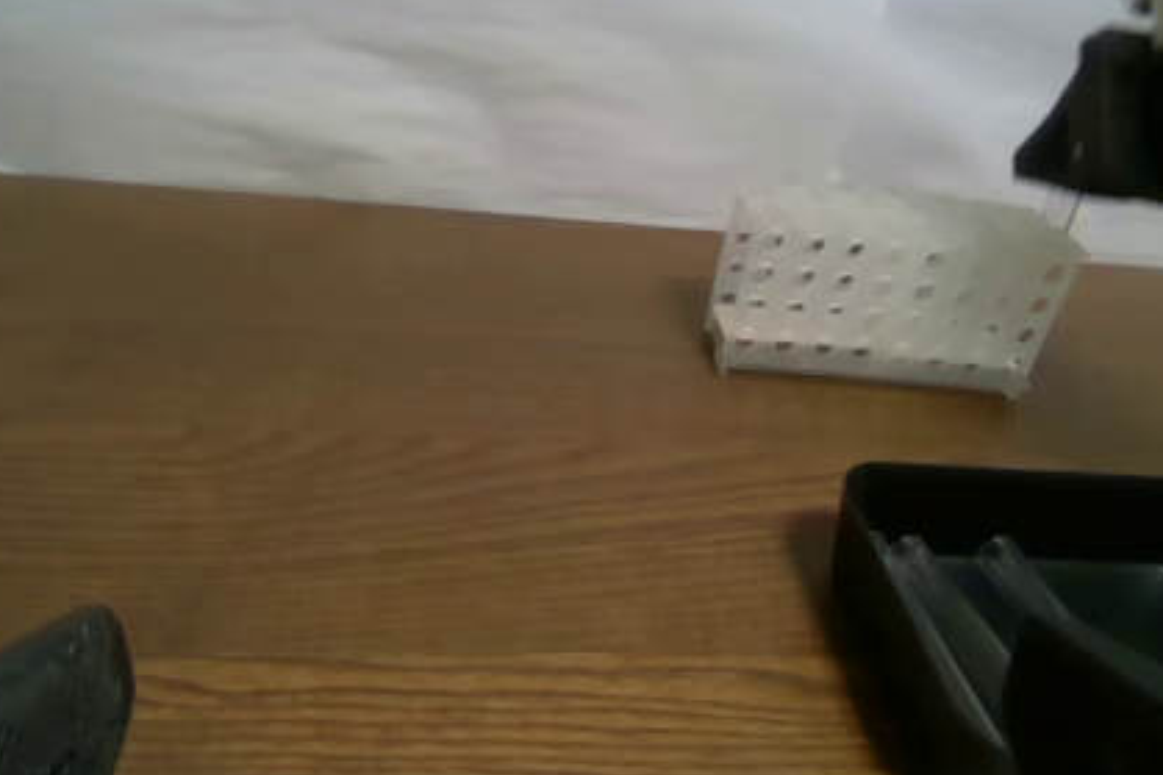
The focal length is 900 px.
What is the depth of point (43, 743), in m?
0.08
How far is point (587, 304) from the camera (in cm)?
53.7
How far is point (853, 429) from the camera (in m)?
0.46
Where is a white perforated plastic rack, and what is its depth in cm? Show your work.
Pixel: (897, 287)
Endpoints: (716, 271), (1062, 304)
Apparent span = sqrt((1062 - 716)^2 + (304 - 271)^2) = 348 px
Physical span ≈ 19.5 cm
Depth = focal length * physical span / apparent span = 900 * 19.5 / 348 = 50.4 cm
